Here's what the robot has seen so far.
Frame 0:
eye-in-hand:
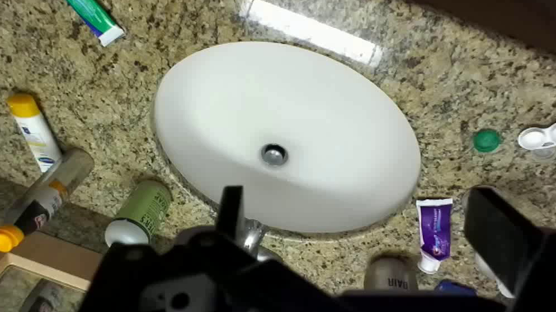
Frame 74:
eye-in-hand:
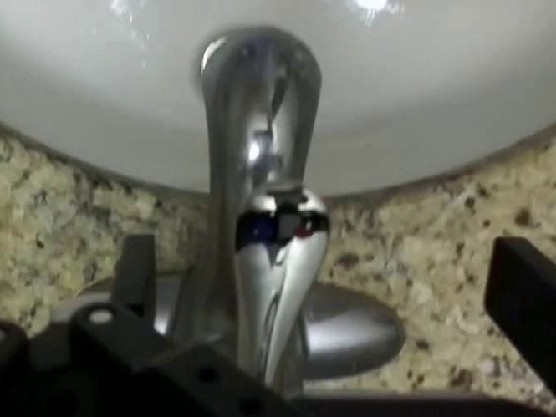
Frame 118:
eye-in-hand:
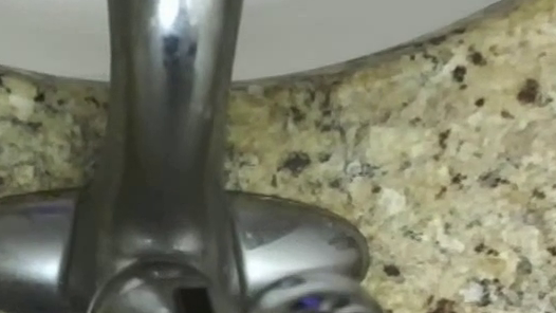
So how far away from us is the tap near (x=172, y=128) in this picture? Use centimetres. ~20.1cm
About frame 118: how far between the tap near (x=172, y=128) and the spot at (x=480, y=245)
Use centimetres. ~14.6cm
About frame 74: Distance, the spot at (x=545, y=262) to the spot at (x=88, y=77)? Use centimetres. ~19.4cm
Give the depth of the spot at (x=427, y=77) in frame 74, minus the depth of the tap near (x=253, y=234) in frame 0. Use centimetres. -37.8cm
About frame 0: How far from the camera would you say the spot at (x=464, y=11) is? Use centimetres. ~48.5cm
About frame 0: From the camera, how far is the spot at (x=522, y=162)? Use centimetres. ~55.6cm
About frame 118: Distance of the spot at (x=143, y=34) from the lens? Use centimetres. ~19.0cm
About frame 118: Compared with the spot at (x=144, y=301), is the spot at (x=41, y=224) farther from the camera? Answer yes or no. yes
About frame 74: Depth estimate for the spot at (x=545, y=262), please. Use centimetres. ~14.9cm
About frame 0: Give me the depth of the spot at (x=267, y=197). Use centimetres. ~69.0cm
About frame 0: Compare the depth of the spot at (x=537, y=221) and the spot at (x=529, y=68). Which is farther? the spot at (x=537, y=221)
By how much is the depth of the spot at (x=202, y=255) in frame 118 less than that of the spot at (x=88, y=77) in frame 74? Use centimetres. 4.2cm
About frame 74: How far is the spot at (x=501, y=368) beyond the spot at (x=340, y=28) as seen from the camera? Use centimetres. ~4.5cm
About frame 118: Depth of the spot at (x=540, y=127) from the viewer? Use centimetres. ~29.0cm
